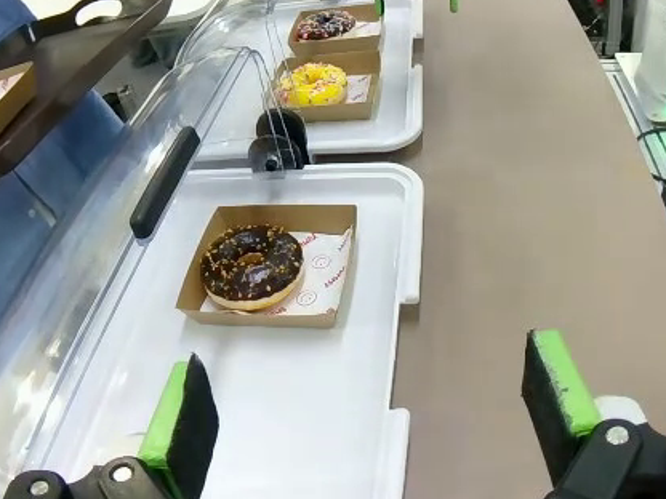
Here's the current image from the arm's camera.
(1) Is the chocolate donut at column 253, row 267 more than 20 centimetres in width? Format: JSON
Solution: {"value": false}
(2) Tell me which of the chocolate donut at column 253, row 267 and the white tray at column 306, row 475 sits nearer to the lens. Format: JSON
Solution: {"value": "white tray"}
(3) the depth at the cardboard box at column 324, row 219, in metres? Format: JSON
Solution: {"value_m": 0.553}
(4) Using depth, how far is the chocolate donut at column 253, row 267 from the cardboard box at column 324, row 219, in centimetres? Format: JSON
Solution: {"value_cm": 8.7}
